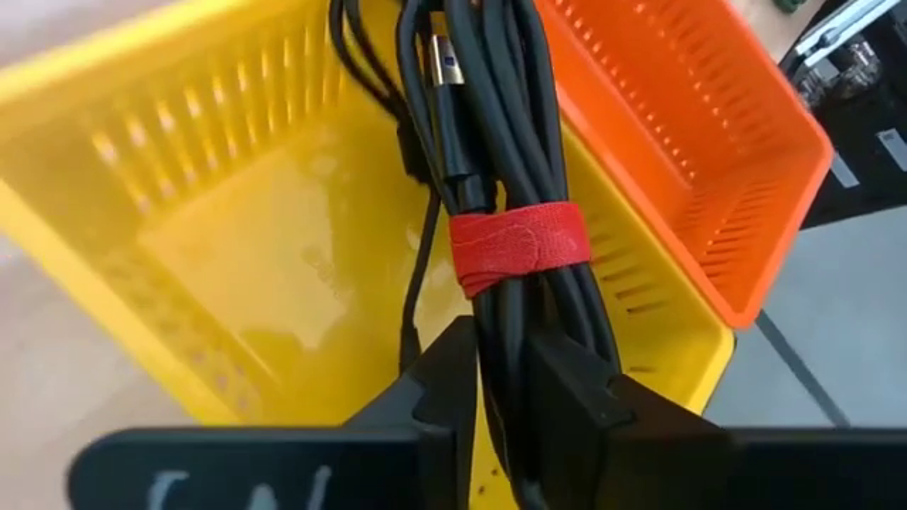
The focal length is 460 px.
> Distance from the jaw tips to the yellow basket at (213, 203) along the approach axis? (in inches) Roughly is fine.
2 in or so.
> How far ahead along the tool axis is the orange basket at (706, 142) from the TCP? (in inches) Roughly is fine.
Roughly 5 in ahead of the tips.
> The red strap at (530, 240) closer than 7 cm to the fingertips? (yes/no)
yes
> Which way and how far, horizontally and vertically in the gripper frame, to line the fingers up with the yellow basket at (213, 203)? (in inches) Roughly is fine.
Go 3 in to the left and 1 in up.
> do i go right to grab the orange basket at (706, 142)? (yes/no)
yes
